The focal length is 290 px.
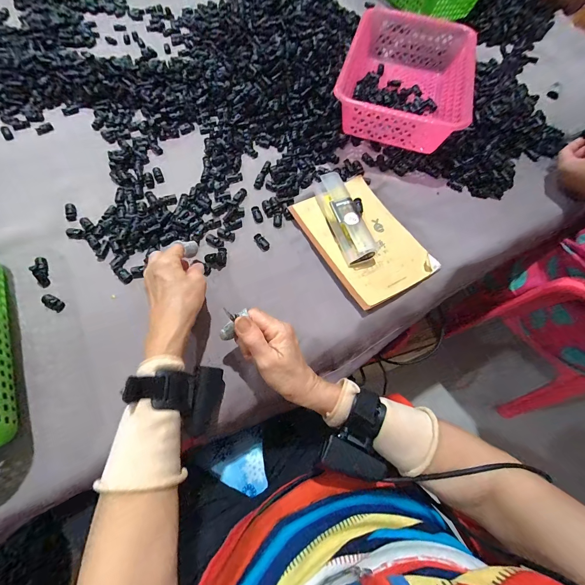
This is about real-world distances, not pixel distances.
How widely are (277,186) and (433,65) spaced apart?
44.3cm

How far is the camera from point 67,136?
522 mm

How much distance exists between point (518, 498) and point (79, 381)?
1.550ft

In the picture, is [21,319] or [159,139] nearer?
[21,319]

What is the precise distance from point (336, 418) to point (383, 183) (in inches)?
15.35

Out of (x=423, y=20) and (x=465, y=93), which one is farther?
(x=423, y=20)

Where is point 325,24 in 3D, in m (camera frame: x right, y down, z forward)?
(0.066, -0.533, 0.575)

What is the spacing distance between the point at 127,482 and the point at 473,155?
2.142 feet

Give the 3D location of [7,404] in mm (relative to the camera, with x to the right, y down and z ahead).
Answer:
(-305, 120, 310)

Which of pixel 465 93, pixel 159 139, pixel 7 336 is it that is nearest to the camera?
pixel 7 336

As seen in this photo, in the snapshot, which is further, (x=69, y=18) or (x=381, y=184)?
(x=69, y=18)

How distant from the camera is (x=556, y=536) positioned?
23.6 cm

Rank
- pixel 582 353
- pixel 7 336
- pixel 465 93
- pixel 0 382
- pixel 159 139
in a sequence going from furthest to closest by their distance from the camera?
1. pixel 582 353
2. pixel 159 139
3. pixel 465 93
4. pixel 7 336
5. pixel 0 382

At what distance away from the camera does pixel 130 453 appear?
0.777 feet

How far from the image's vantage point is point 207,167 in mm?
506

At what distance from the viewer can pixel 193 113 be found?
558 mm

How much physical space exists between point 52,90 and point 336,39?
0.56m

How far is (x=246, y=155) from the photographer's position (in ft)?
1.76

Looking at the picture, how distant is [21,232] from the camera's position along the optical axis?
0.43 meters

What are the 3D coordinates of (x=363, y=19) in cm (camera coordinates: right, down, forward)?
(13.3, -51.0, 54.1)

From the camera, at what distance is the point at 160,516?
0.23 metres

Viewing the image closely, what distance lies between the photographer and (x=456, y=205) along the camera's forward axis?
51.2cm

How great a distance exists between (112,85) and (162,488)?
0.69 m
